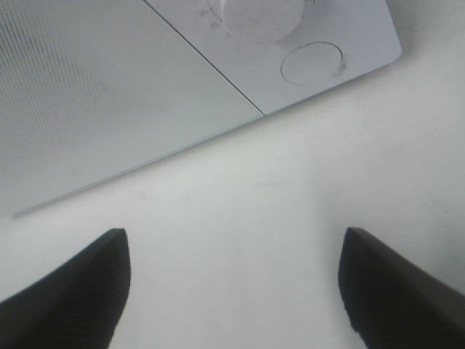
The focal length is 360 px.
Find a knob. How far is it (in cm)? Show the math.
Location: (261, 19)
Edge pixels: (223, 21), (300, 21)
Apparent span = 300 - 223 = 77 px
Real span ≈ 3.5 cm
Distance from the camera = focal length * real span / apparent span = 360 * 3.5 / 77 = 16.4 cm
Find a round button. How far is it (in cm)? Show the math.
Location: (311, 64)
Edge pixels: (281, 73), (342, 53)
Apparent span = sqrt((342 - 281)^2 + (73 - 53)^2) = 64 px
Real span ≈ 3.5 cm
Distance from the camera = focal length * real span / apparent span = 360 * 3.5 / 64 = 19.7 cm
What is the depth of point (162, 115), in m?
0.238
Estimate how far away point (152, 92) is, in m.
0.219
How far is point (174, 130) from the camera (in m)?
0.255
